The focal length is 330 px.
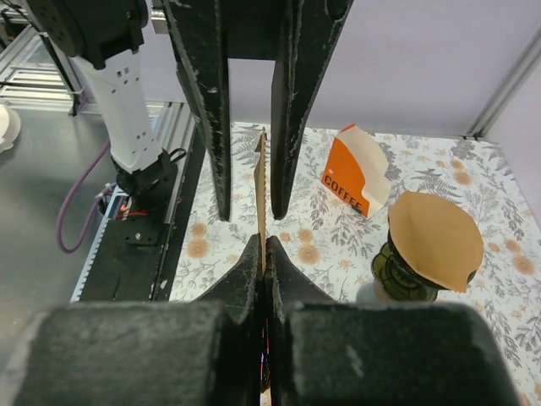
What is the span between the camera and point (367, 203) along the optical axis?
2.059ft

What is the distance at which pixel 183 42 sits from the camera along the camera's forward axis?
10.3 centimetres

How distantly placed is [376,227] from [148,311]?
65.4cm

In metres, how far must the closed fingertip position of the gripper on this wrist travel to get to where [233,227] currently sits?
0.489

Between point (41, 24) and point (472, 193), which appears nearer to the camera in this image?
point (41, 24)

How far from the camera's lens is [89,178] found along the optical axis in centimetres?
68.3

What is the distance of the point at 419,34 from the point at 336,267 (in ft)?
1.667

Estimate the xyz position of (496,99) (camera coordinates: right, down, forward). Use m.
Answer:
(0.541, -0.249, 0.780)

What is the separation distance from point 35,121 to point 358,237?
2.580 ft

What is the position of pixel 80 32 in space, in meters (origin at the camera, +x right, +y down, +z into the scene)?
(-0.184, -0.167, 0.320)

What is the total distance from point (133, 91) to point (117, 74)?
0.037 metres

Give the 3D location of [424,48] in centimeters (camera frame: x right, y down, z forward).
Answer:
(33.2, -33.1, 69.9)

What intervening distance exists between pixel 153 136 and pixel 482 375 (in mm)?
525

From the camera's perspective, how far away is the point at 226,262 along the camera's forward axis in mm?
591

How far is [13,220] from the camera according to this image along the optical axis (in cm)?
61.9

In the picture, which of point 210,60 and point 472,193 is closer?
point 210,60

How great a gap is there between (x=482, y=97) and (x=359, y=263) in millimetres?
541

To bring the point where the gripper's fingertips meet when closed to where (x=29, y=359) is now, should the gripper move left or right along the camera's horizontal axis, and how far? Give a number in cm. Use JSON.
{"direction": "left", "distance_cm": 2.0}

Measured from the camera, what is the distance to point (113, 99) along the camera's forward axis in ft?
1.328

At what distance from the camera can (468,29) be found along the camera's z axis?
26.10 inches

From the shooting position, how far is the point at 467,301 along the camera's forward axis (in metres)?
0.567

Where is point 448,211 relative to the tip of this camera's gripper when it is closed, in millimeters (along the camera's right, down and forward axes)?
(207, -9, 227)

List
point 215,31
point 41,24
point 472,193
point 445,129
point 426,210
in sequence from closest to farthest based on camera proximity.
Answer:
point 215,31, point 41,24, point 426,210, point 472,193, point 445,129

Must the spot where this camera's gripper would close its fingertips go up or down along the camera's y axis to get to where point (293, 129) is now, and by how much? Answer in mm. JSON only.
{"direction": "up", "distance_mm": 45}

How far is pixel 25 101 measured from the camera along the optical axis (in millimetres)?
814

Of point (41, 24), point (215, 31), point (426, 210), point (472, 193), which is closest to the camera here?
point (215, 31)

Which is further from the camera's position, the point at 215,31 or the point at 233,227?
the point at 233,227
